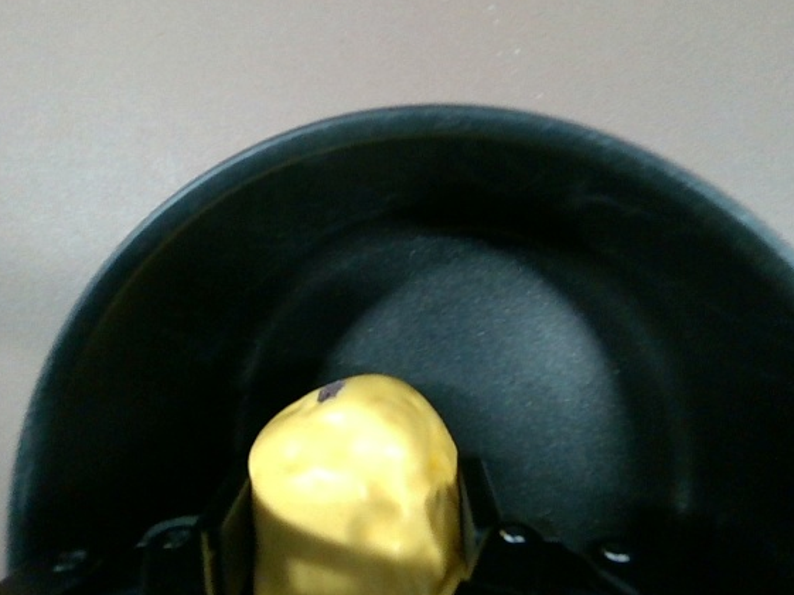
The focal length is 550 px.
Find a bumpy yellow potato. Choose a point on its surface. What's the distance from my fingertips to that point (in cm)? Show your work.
Where the fingertips would meet: at (359, 483), depth ≈ 16.4 cm
Bumpy yellow potato: at (353, 466), depth ≈ 12.4 cm
Ahead = object depth − fingertip depth = 12.4 − 16.4 = -4.0 cm
Right of the fingertips ≈ 0.1 cm
Down from the fingertips ≈ -1.8 cm
Total distance = √(ahead² + right² + down²) = √((-4.0)² + 0.1² + (-1.8)²) = 4.4 cm
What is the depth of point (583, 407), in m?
0.173
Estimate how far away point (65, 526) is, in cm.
11.8
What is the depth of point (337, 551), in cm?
12.1
